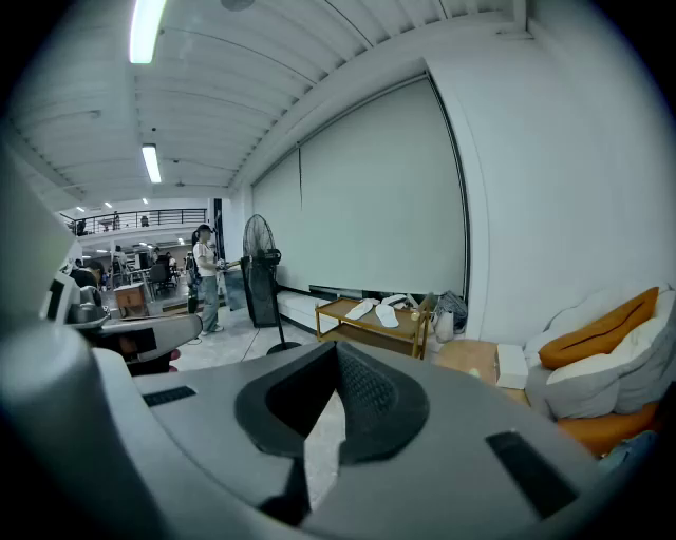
what is distance of the point at (251, 311) to the camera
Roughly is fine. -> 2.1 meters
I want to know how far the point at (213, 148) is from the camera. Roughly is fine. -> 1.8 meters
Which sits closer to the camera, the point at (237, 290) or the point at (430, 195), in this frame? -> the point at (430, 195)
